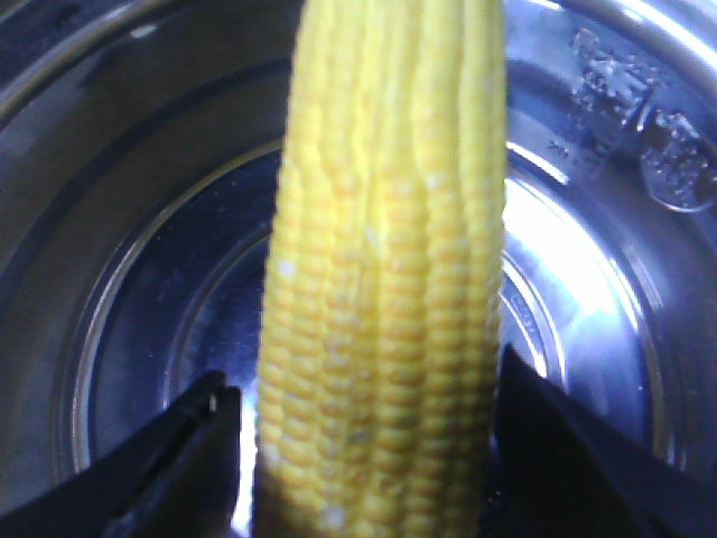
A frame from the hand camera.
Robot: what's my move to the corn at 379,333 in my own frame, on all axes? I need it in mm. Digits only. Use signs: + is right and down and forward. [1, -27, -18]
